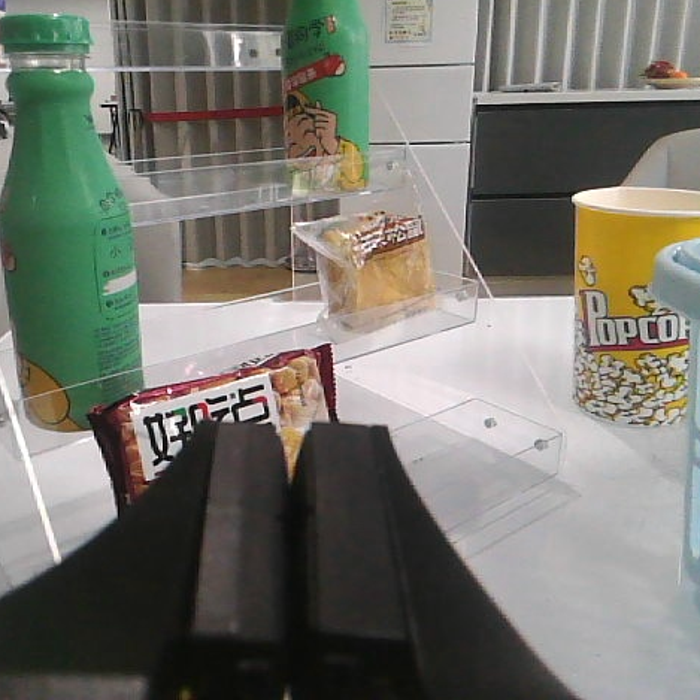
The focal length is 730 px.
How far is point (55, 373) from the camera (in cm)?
37.3
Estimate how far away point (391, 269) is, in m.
0.505
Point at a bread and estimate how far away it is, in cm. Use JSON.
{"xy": [373, 263], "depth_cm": 49.6}
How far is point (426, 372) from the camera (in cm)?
71.6
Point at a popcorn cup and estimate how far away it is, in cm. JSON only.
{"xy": [636, 306], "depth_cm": 55.6}
